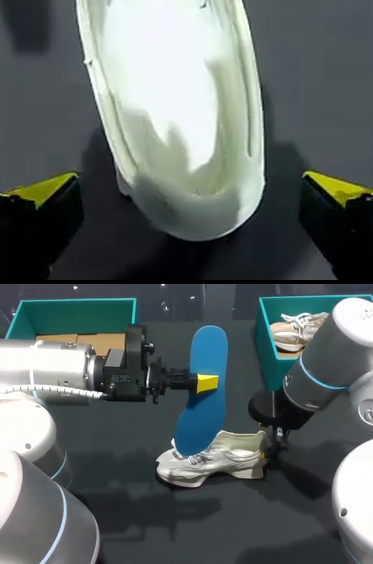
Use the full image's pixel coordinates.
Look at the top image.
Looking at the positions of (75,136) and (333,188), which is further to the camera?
(75,136)

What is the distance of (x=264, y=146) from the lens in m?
0.226

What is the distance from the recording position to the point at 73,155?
21.8cm

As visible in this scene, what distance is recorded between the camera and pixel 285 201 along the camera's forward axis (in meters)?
0.227

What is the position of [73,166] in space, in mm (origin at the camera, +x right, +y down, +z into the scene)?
(-83, 23, 218)

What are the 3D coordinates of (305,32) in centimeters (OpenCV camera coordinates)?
(10.0, -8.5, 22.8)

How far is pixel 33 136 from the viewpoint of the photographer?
0.216m

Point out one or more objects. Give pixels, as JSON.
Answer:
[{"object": "shoe", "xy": [171, 64]}]

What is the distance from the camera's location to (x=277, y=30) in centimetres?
22.7

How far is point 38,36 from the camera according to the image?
0.709 ft

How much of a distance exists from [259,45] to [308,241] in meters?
0.165

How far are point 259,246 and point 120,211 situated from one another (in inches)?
4.28

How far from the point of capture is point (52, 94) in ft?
0.712

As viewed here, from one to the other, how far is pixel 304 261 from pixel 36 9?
0.304 meters

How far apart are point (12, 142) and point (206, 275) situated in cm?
18.1

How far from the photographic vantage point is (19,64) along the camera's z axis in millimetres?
215

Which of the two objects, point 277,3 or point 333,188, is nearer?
point 333,188
